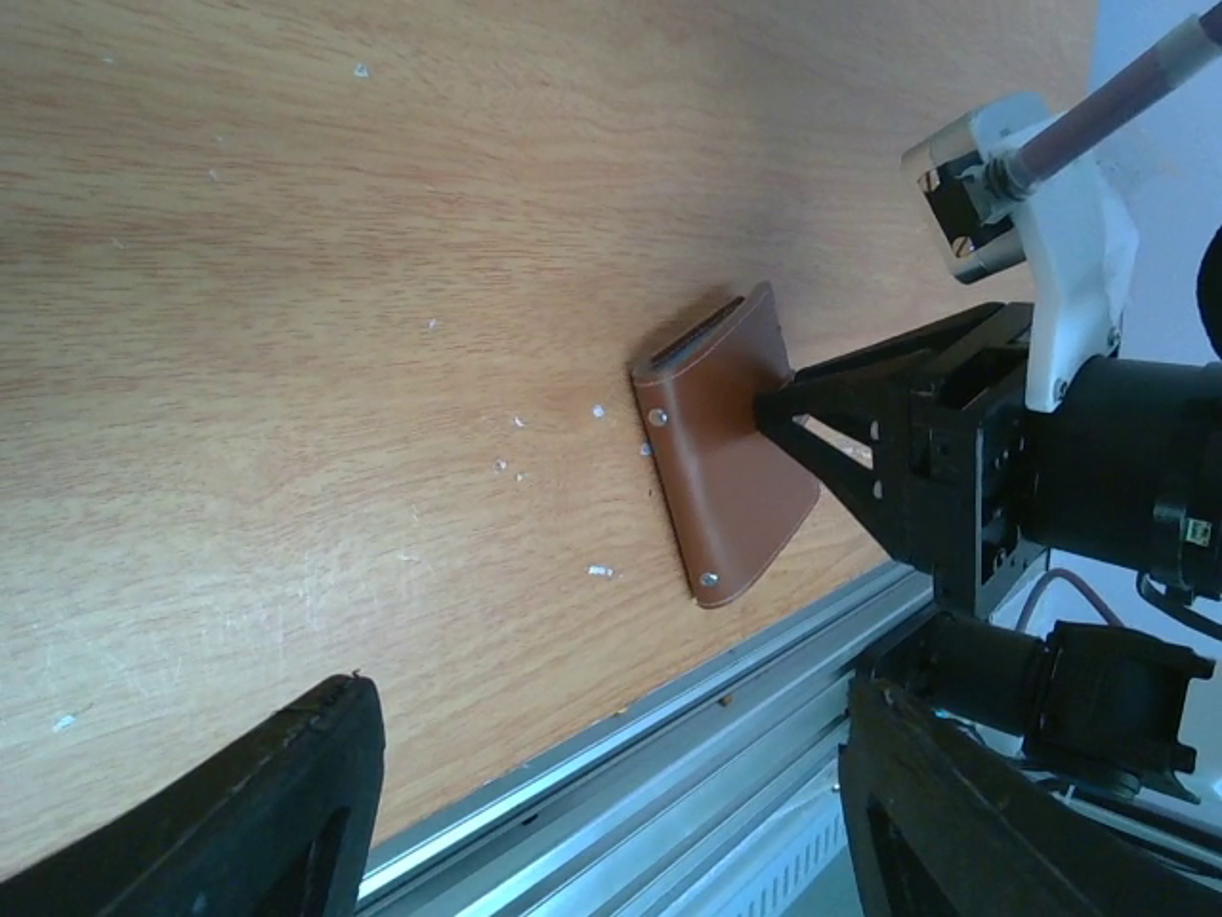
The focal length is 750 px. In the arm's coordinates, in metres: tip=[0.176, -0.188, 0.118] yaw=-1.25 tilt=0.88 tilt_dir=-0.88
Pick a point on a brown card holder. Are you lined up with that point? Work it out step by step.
Brown card holder: pixel (739, 497)
Going straight down, the gripper lands at: (246, 543)
Offset right in the picture ~ 0.177 m
Offset up in the picture ~ -0.016 m (as if seen from straight overhead; perspective puts the point's pixel above the landing spot)
Picture right, in the arm's axes = (cos(yaw), sin(yaw)) = (cos(-1.25), sin(-1.25)) = (0.315, -0.949)
Picture up, in the arm's axes = (-sin(yaw), cos(yaw)) = (0.949, 0.315)
Move = offset right * picture right + offset up * picture up = 0.177 * (0.315, -0.949) + (-0.016) * (0.949, 0.315) = (0.041, -0.173) m
New position = tip + move = (0.176, -0.188) + (0.041, -0.173) = (0.217, -0.361) m
Distance to move = sqrt(0.041**2 + (-0.173)**2) = 0.178 m
Lined up (within 0.02 m)? 0.178 >= 0.02, so no
